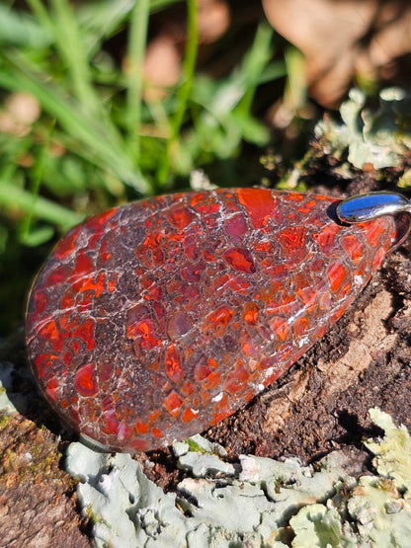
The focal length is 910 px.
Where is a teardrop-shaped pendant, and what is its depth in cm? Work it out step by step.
Position in the image: (190, 307)
Opposite edges: (36, 375), (394, 218)
Span in the image = √((394 - 36)² + (375 - 218)²) = 391 px
True span ≈ 4.2 cm
Distance = focal length × true span / span in the image = 910 × 4.2 / 391 = 9.8 cm
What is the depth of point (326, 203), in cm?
10.2
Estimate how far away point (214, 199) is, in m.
0.10
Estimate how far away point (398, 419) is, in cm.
9.7
